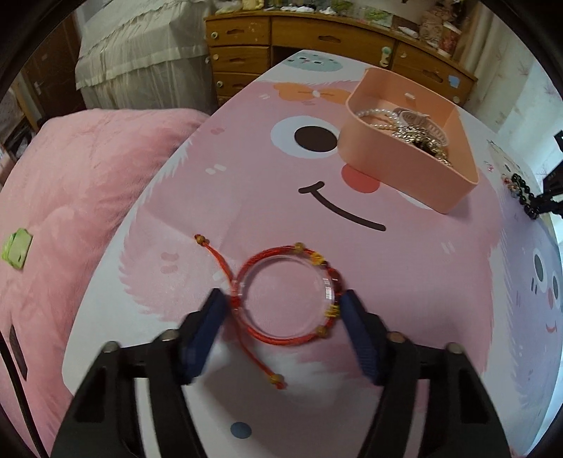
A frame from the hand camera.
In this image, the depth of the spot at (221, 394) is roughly 10 cm.
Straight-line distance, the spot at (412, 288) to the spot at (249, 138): 18 cm.
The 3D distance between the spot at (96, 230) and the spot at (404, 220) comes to 47 cm.
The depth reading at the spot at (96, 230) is 30 cm.
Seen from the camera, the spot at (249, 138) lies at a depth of 19 cm.
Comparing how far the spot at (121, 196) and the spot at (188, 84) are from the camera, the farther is the spot at (188, 84).
